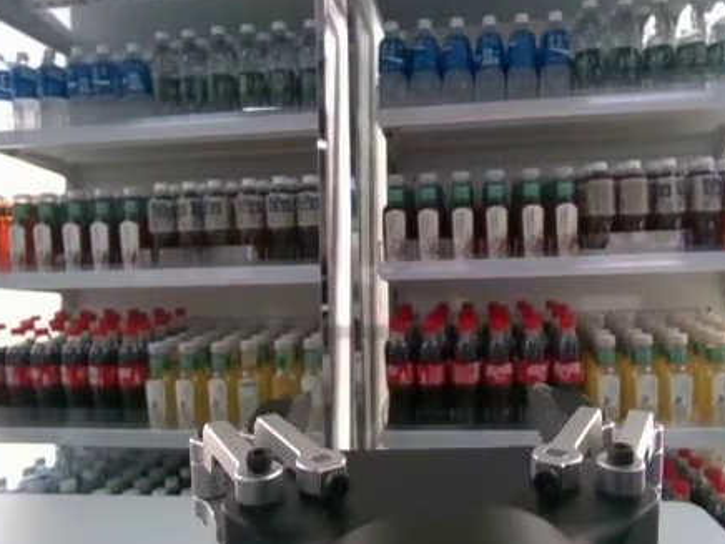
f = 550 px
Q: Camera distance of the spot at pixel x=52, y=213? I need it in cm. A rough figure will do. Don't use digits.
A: one hundred thirty-six centimetres
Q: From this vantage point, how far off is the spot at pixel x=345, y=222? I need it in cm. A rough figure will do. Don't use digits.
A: one hundred eleven centimetres
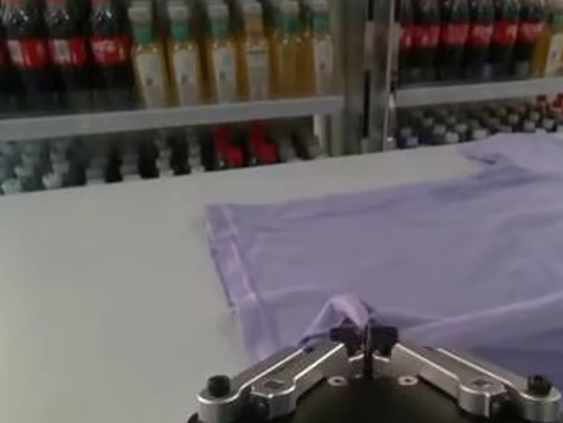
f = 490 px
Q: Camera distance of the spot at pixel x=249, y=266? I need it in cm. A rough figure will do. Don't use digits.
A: thirty-nine centimetres
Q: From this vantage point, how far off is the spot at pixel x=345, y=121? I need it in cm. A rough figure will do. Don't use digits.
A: one hundred ten centimetres
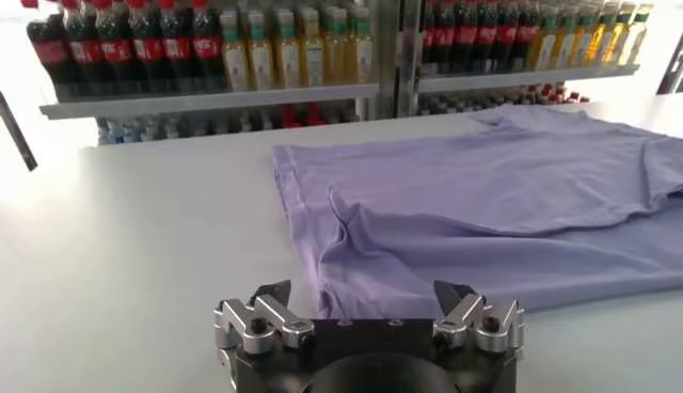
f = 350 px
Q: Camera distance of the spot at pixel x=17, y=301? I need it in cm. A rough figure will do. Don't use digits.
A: twenty-five centimetres
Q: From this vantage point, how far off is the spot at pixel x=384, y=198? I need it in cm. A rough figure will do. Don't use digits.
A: thirty-six centimetres
